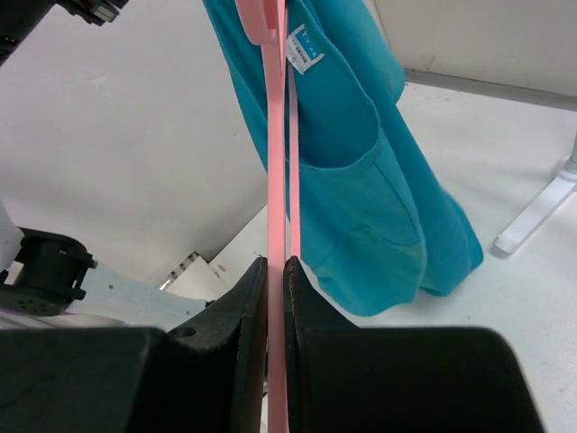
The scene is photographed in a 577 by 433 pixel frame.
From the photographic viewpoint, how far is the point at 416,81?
0.920 metres

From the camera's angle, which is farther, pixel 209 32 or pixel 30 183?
pixel 209 32

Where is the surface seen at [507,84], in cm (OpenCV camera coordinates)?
(46.9, -29.2, 76.2)

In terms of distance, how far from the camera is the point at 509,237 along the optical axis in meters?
0.555

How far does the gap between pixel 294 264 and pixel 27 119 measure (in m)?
0.653

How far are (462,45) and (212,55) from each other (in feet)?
1.769

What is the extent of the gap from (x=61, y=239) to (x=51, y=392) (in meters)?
0.506

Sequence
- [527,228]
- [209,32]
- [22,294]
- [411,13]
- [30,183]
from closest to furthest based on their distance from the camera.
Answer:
[22,294] → [527,228] → [30,183] → [209,32] → [411,13]

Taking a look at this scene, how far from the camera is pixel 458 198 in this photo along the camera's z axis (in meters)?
0.663

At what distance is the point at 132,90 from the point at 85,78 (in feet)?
0.260

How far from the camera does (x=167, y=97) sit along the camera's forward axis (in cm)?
69.7

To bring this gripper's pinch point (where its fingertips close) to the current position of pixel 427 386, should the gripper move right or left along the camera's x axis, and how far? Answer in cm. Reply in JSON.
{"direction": "right", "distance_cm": 1.7}

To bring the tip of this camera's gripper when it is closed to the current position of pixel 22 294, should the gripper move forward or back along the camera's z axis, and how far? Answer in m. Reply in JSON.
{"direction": "forward", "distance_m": 0.250}

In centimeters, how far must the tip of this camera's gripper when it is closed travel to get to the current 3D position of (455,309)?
49.5

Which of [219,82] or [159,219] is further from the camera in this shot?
[159,219]

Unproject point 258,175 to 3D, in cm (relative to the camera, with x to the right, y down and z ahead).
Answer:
(-8.1, -11.1, 90.6)

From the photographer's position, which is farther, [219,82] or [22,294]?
[219,82]

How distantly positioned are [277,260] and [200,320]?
5.6 cm

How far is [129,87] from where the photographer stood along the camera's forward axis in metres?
0.649

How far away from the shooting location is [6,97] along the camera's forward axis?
1.819 feet

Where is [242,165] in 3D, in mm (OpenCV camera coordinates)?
(-114, -130, 865)

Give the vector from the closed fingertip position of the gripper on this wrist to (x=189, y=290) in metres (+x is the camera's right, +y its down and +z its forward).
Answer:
(-0.237, 0.152, 0.710)

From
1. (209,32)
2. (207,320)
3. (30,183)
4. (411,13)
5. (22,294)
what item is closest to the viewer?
(207,320)

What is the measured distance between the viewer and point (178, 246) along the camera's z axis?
875mm

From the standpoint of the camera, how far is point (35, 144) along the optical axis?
0.606 meters

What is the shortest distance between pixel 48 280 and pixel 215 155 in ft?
1.518

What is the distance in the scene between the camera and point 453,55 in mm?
807
